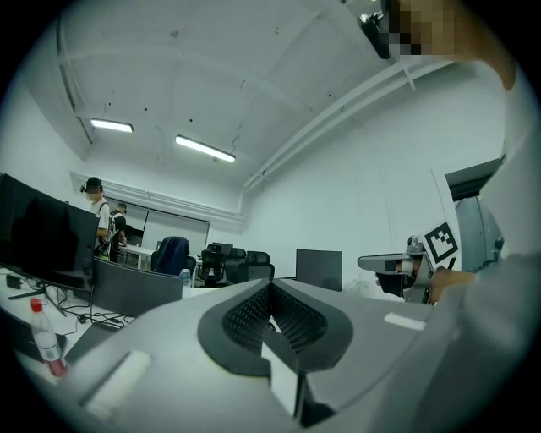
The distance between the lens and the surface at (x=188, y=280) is 0.66 m.
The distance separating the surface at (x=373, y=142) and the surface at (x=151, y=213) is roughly 4.75 m.
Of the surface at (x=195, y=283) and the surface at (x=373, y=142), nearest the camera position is the surface at (x=373, y=142).
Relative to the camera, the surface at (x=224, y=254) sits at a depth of 2.56 m.
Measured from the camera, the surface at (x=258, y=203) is 3.41 m away.
